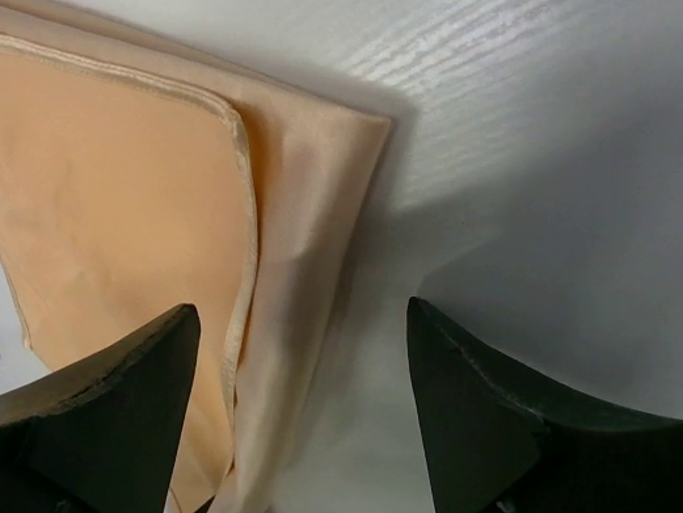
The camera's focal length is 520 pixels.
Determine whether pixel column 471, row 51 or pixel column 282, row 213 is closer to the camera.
pixel column 471, row 51
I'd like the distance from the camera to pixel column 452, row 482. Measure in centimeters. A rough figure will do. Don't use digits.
ten centimetres
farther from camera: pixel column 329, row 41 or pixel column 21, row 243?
pixel column 21, row 243
